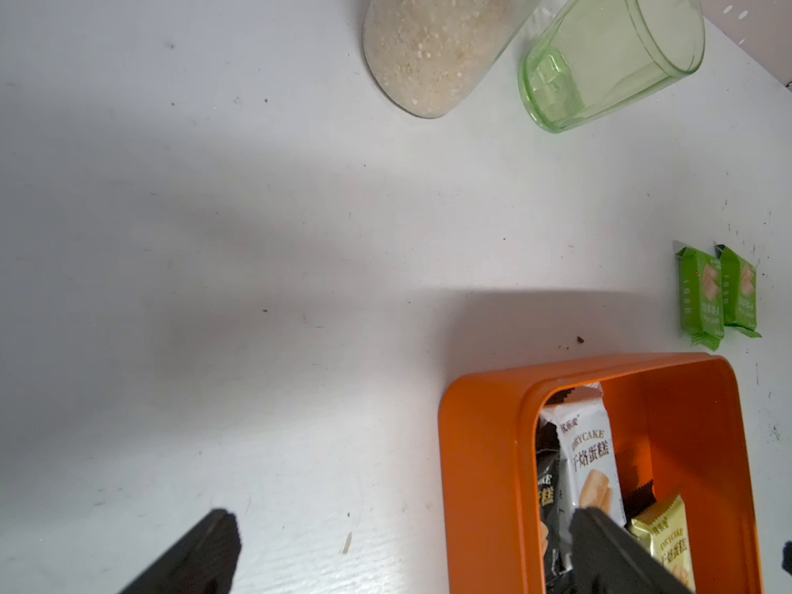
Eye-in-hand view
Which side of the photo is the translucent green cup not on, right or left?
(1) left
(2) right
1
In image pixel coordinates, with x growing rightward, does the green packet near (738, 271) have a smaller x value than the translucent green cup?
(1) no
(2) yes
1
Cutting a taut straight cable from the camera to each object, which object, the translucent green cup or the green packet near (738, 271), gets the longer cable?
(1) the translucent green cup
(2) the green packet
2
